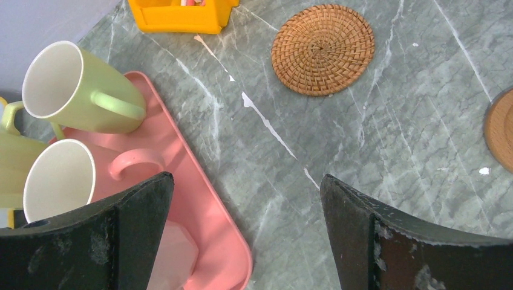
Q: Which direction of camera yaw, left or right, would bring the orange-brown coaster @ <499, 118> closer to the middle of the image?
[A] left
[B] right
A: B
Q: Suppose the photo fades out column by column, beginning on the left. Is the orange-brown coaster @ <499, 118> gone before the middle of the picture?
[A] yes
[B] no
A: B
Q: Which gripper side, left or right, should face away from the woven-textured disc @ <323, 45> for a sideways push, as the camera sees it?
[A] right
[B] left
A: B
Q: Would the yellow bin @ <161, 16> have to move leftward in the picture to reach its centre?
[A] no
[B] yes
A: A
